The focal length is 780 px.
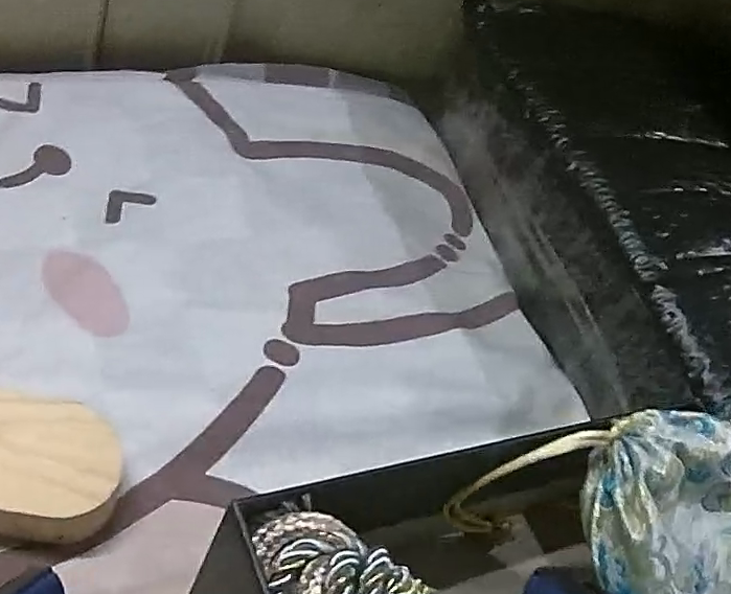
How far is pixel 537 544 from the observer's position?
288 mm

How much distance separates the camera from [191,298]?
0.299 m

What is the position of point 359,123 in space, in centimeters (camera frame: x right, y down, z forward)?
(-0.2, -9.2, 41.0)

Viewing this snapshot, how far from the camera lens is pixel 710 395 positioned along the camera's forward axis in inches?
11.07

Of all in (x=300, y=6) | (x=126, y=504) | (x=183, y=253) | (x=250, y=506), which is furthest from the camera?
(x=300, y=6)

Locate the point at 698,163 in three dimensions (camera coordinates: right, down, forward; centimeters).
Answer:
(16.2, -6.8, 35.6)

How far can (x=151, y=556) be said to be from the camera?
22.8cm

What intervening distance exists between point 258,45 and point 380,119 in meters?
0.076

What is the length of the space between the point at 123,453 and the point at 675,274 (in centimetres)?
22.5

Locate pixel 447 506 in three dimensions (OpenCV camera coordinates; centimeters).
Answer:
(2.8, 6.9, 25.3)

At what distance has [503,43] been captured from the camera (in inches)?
15.09

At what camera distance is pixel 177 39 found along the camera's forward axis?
37.6 centimetres

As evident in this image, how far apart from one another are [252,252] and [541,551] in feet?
0.552

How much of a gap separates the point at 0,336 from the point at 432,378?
0.169 m

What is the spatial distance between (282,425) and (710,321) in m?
0.175

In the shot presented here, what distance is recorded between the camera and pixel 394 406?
0.302 meters

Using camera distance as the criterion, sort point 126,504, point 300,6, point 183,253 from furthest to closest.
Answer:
1. point 300,6
2. point 183,253
3. point 126,504

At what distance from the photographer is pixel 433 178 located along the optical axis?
0.405 m

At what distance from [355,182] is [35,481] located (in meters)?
0.220

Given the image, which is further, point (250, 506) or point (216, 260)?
point (216, 260)

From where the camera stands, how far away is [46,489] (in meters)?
0.210

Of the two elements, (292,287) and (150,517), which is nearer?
(150,517)

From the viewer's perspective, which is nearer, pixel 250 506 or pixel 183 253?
pixel 250 506
